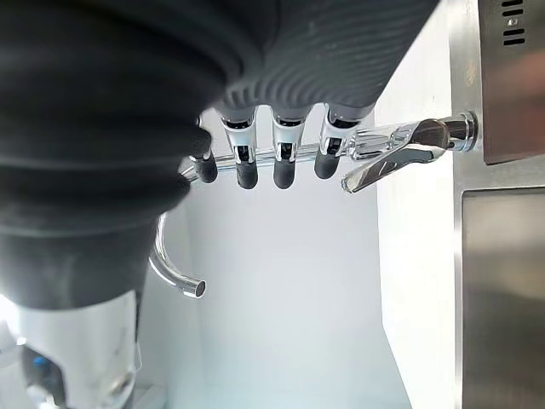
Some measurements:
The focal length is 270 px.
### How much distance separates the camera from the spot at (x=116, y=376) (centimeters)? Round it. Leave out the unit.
7

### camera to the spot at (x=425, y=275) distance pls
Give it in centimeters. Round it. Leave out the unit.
49

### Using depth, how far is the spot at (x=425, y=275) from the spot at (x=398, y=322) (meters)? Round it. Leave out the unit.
0.29

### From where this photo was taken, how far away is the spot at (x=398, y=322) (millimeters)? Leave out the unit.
716

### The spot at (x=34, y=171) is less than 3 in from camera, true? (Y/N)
Y

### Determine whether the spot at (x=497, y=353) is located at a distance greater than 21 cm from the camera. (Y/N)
Y

